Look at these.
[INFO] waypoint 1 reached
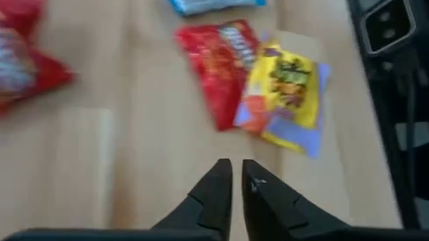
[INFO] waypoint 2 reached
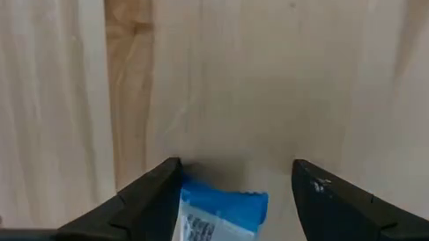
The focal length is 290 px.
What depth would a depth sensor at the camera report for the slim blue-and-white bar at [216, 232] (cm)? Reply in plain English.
The distance from the camera to the slim blue-and-white bar at [216, 232] is 9.8 cm.
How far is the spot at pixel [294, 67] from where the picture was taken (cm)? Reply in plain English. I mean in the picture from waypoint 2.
Judging by eye, the spot at pixel [294, 67] is 10.3 cm from the camera.
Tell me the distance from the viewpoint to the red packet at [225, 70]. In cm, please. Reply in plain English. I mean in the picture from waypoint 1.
The red packet at [225, 70] appears at a camera distance of 20.8 cm.
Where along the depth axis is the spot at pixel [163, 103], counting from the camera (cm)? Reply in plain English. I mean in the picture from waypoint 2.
The depth of the spot at pixel [163, 103] is 10.2 cm.
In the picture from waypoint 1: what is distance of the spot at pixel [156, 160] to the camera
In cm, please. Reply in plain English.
The spot at pixel [156, 160] sits 17.9 cm from the camera.
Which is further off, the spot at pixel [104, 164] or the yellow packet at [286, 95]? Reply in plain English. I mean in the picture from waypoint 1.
Of the spot at pixel [104, 164] and the yellow packet at [286, 95], the one with the larger depth is the yellow packet at [286, 95].
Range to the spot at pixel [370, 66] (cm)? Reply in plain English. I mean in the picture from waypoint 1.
Judging by eye, the spot at pixel [370, 66] is 27.9 cm from the camera.
